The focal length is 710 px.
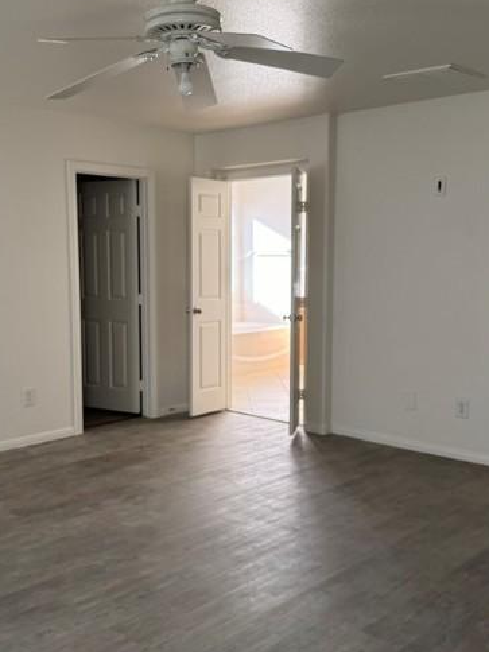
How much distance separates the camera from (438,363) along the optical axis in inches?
200

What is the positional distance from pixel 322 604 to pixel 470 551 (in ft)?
3.12

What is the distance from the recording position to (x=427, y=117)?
5013 millimetres

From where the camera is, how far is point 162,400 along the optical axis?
20.7ft

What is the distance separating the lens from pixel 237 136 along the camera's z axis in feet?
20.1

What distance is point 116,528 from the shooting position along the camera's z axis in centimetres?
375

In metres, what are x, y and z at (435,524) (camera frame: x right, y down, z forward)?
(1.03, 1.07, 3.83)

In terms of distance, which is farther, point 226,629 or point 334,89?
point 334,89

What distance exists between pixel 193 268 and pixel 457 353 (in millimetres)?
2350

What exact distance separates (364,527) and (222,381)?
115 inches

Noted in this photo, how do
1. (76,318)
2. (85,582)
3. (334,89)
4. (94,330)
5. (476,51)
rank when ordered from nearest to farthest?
(85,582) < (476,51) < (334,89) < (76,318) < (94,330)

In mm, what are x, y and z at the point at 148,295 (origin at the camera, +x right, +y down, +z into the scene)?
(-833, -263, 6134)

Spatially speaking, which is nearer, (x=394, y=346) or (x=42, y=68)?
(x=42, y=68)

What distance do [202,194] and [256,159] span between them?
549mm

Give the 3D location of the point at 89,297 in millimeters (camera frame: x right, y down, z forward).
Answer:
(-1452, -271, 6590)

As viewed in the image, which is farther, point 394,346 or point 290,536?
point 394,346

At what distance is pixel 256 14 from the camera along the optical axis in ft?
10.4

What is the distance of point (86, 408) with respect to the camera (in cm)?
663

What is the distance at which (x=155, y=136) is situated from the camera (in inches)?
239

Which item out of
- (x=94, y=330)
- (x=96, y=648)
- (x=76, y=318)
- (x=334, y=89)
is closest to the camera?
(x=96, y=648)

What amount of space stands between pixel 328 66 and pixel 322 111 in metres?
2.59

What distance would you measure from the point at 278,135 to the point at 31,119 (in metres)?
1.96

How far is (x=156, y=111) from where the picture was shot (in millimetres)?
5281
